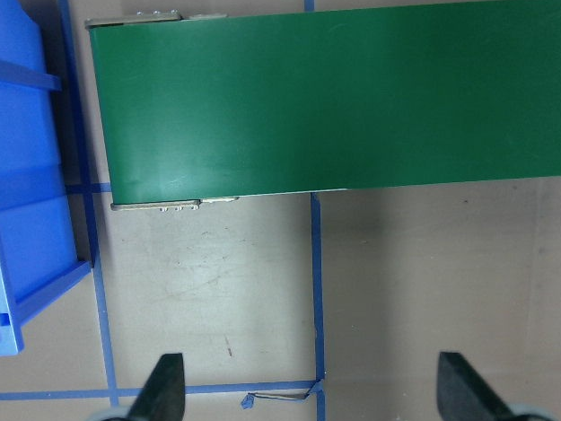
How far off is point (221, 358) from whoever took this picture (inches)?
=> 19.1 inches or so.
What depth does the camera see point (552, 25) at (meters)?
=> Somewhere near 0.346 meters.
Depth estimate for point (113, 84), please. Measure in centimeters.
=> About 36.5 centimeters from the camera.
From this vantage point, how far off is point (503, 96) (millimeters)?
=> The depth is 363 millimeters.
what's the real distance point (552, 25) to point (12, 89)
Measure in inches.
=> approx 18.2 inches
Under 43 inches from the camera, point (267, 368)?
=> Yes
